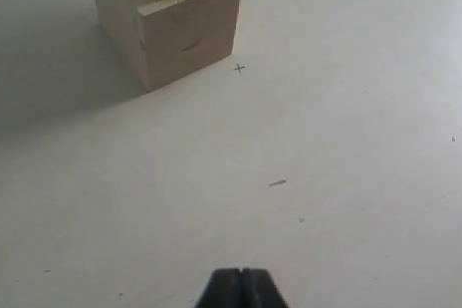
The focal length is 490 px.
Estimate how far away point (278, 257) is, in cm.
32.7
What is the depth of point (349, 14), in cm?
43.7
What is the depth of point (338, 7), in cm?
44.0
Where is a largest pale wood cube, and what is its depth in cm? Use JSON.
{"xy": [172, 37], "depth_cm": 33.7}
